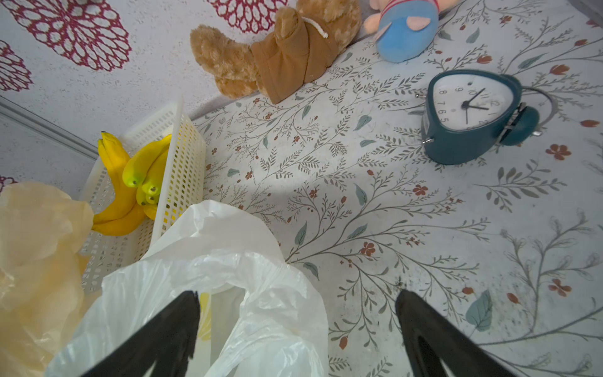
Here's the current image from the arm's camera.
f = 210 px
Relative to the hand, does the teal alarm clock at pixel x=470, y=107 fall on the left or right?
right
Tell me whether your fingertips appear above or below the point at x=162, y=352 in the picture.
above
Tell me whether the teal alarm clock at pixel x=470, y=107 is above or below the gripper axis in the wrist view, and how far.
up 2.2 in
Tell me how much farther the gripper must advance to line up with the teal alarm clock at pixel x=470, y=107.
6.6 in
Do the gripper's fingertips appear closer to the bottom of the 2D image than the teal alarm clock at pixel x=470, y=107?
yes
